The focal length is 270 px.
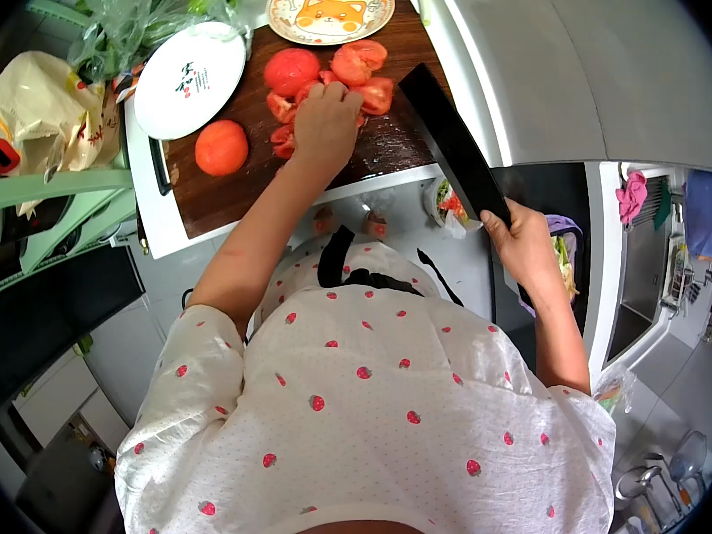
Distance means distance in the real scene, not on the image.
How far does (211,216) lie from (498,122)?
445 mm

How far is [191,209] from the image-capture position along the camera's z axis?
35.1cm

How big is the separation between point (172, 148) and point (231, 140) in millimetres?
127

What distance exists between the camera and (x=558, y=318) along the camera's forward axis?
0.711ft

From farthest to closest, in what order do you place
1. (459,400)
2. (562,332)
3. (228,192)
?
(228,192) > (562,332) > (459,400)

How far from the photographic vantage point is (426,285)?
0.37 m

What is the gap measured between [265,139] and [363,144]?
137 mm

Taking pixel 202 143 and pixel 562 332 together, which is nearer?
pixel 562 332

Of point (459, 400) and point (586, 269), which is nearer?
point (459, 400)

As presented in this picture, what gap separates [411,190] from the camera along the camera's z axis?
1145mm

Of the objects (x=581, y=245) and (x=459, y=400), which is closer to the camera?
(x=459, y=400)

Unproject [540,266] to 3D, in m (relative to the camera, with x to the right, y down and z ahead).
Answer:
(0.176, 0.000, 0.217)

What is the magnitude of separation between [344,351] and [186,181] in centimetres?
34.7

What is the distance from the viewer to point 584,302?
21.49 inches

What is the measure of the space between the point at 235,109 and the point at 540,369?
52.1 cm

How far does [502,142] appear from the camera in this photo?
32.9cm

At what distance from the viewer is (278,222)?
0.26 meters

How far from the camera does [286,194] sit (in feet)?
0.84

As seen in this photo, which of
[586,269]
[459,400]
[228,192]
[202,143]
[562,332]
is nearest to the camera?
[459,400]

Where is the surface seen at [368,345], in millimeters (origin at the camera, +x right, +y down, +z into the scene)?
(9, 56, 191)

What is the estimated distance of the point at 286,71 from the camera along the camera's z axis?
26.3 cm

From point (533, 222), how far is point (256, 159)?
348 mm

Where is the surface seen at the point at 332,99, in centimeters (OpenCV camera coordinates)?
(-2.5, -18.2, 25.7)
